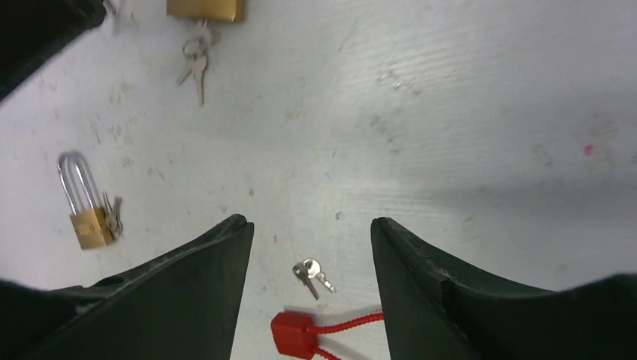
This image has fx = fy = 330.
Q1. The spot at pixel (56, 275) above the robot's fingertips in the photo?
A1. No.

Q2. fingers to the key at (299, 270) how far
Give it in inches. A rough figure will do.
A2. 5 inches away.

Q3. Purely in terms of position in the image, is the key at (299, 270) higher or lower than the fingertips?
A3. In the image, the key at (299, 270) appears lower than the fingertips.

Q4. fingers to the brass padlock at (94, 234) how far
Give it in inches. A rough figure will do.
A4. 13 inches away.

